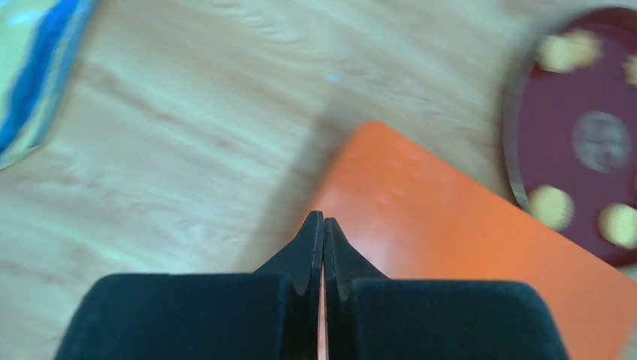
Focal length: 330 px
Input: Can you tell me whether the point at (99, 299) or the point at (296, 208) is closer to the camera? Tell me briefly.
Output: The point at (99, 299) is closer.
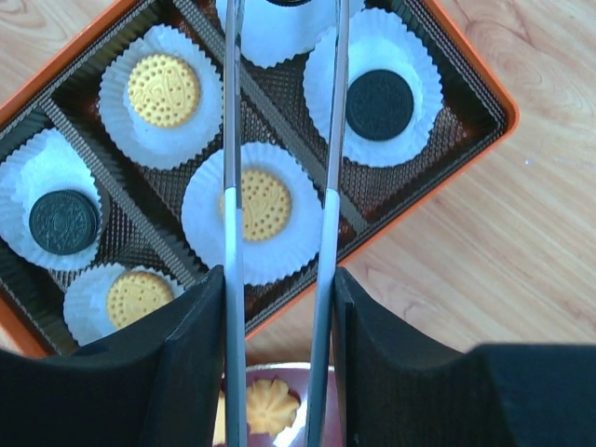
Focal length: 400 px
Input: Can you tell me whether the point at (358, 337) or the point at (444, 130) is closer to the camera? Tell me briefly.
Output: The point at (358, 337) is closer.
